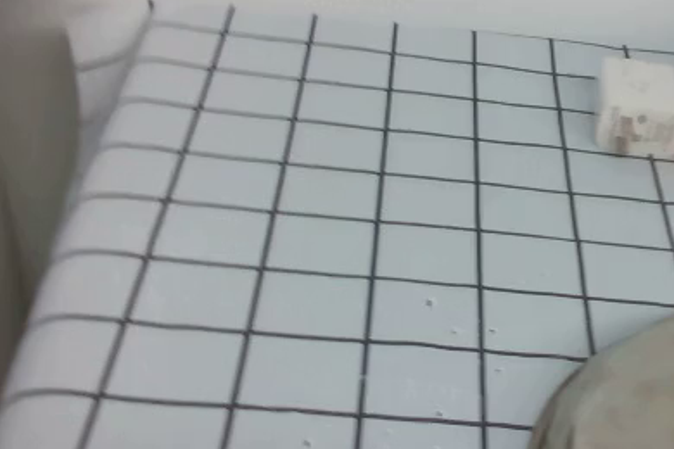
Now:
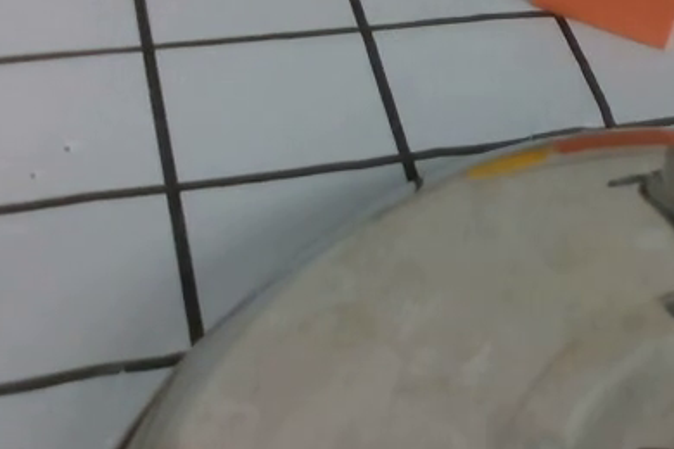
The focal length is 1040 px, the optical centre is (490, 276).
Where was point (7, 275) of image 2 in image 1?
[521, 315]
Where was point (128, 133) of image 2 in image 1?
[568, 273]
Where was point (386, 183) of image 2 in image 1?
out of view
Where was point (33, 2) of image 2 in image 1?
[529, 214]
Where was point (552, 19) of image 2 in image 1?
out of view
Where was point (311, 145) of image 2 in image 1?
[645, 294]
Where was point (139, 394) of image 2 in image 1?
[570, 367]
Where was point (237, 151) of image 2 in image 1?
[613, 289]
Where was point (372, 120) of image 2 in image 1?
out of view
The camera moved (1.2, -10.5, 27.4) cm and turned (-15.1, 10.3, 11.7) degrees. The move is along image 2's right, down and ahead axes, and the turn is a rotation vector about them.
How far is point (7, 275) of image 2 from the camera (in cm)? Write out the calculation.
Same point in image 1: (521, 315)
Lens distortion: small
With the camera's turn undone = (521, 315) rotated by (15.1, -10.3, -11.7) degrees = (310, 49)
Parallax in x = 310 - 7 = 303 px
Pixels from centre = 310 - 490 = -180 px
Depth = (focal length · move right - pixels from centre · move ahead) / parallax = (1040 · 1.2 - (-180) · 27.4) / 303 = (1248 - (-4932)) / 303 = 6180 / 303 = 20.4 cm
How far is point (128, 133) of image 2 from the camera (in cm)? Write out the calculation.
Same point in image 1: (568, 273)
Lens distortion: small
With the camera's turn undone = (568, 273) rotated by (15.1, -10.3, -11.7) degrees = (349, -4)
Parallax in x = 349 - 128 = 221 px
Pixels from centre = 349 - 490 = -141 px
Depth = (focal length · move right - pixels from centre · move ahead) / parallax = (1040 · 1.2 - (-141) · 27.4) / 221 = (1248 - (-3863.4)) / 221 = 5111.4 / 221 = 23.1 cm
